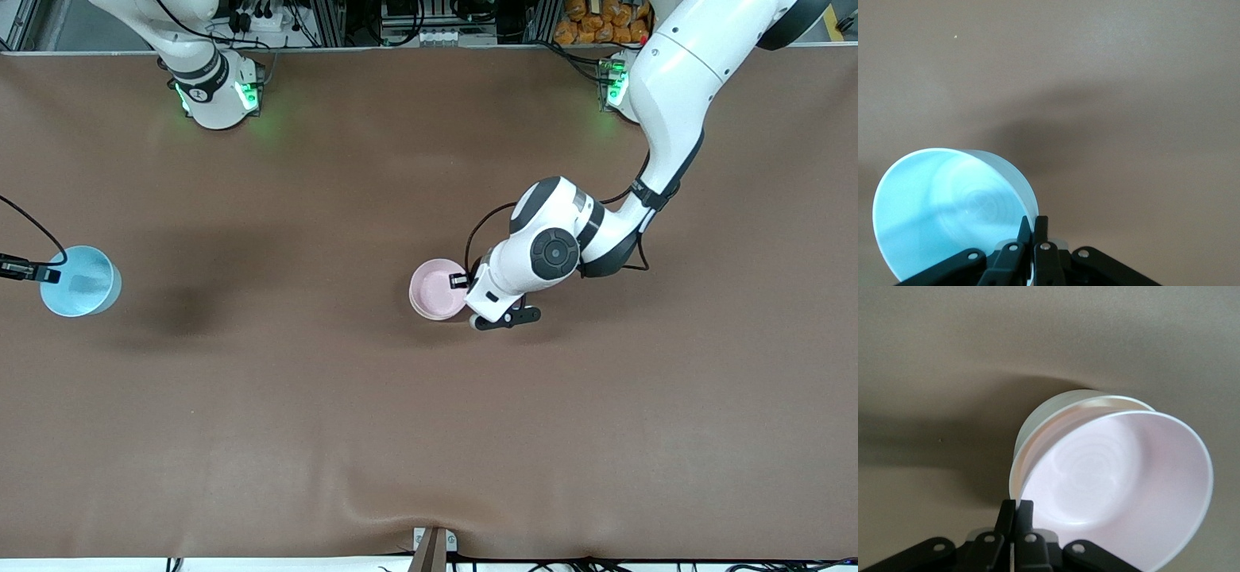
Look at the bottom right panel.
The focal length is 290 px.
Estimate the distance from the camera to the pink bowl at (1123, 483). (in centimetres) Just the number.
19.4
does the white bowl at (1070, 403) sit further than 10 cm away from the lens
(yes/no)
Yes
what is distance of the point at (1085, 323) to the camera
(in centimetres) Just the number.
19.5
